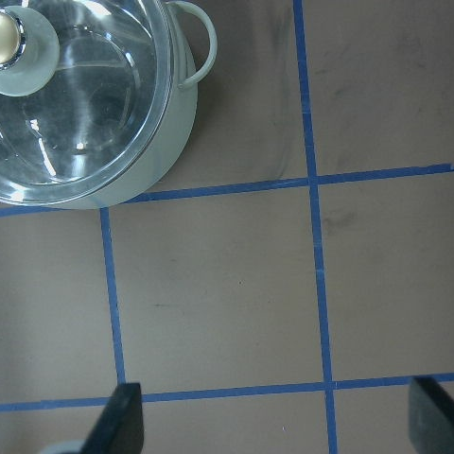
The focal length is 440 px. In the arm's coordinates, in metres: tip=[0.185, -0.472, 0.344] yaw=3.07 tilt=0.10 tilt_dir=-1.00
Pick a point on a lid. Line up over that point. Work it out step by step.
Lid: pixel (44, 122)
Spot straight below the gripper: (270, 274)
Offset right in the picture ≈ -0.226 m
Offset up in the picture ≈ 0.166 m
Picture right, in the arm's axes = (cos(yaw), sin(yaw)) = (cos(3.07), sin(3.07)) = (-0.997, 0.072)
Picture up, in the arm's axes = (-sin(yaw), cos(yaw)) = (-0.072, -0.997)
Move = offset right × picture right + offset up × picture up = -0.226 × (-0.997, 0.072) + 0.166 × (-0.072, -0.997) = (0.213, -0.182) m
New position = tip + move = (0.185, -0.472) + (0.213, -0.182) = (0.398, -0.654) m
Distance to move = √(0.213² + (-0.182)²) = 0.280 m
Lined up to begin with (within 0.02 m)? 0.280 ≥ 0.02, so no
